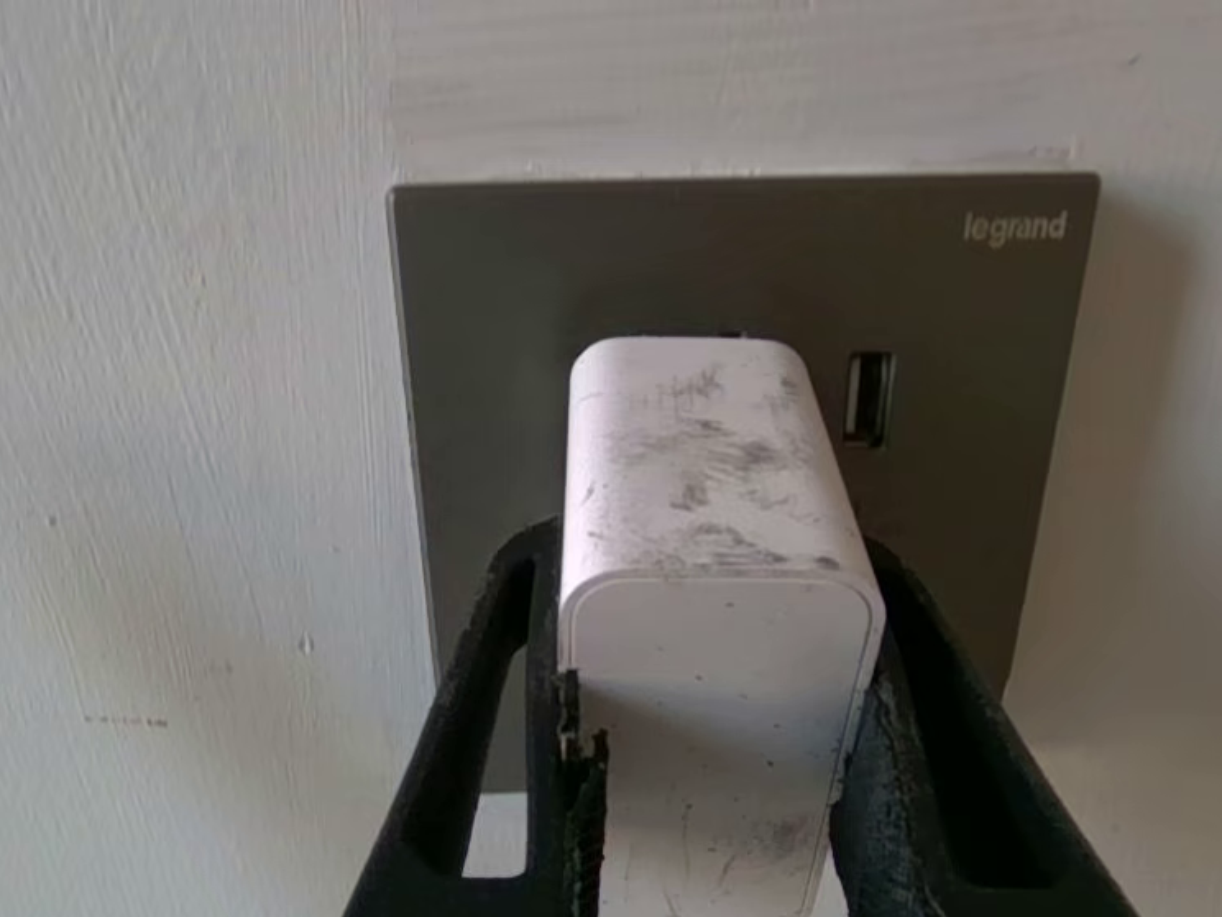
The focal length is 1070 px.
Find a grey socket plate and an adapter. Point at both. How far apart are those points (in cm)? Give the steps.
Grey socket plate: pixel (743, 263), depth ≈ 13.9 cm
Adapter: pixel (716, 635), depth ≈ 10.1 cm
Difference across the image ≈ 4.8 cm
Depth difference = 13.9 − 10.1 = 3.8 cm
Straight-line distance = √(difference across the image² + depth difference²) = √(4.8² + 3.8²) = 6.1 cm
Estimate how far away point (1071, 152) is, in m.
0.14
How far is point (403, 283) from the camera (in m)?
0.14
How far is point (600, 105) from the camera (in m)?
0.14
